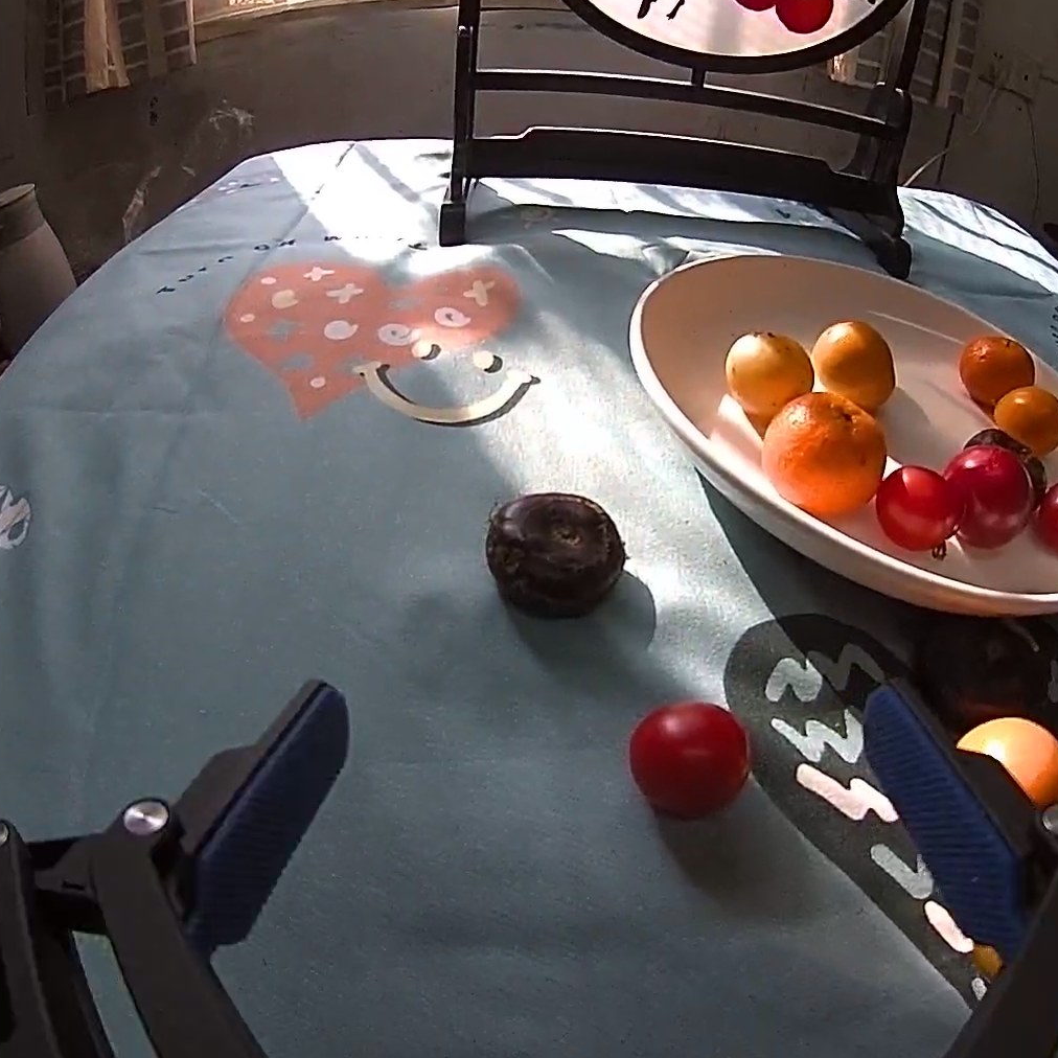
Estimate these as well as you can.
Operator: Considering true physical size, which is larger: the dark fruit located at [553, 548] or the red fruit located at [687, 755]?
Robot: The dark fruit.
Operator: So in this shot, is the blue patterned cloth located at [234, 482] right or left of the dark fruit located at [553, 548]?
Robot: Left.
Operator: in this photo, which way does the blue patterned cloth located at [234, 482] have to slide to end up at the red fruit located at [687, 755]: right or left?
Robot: Right.
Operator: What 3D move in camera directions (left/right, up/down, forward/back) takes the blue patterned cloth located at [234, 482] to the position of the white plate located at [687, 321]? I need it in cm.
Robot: Right 17.9 cm, up 8.0 cm and forward 8.9 cm.
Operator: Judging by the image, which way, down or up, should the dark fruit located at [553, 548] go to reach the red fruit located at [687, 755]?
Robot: Down.
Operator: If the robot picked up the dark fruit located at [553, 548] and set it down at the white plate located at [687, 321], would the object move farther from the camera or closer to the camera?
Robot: Farther.
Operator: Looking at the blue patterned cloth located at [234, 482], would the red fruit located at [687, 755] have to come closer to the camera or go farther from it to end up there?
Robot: Farther.
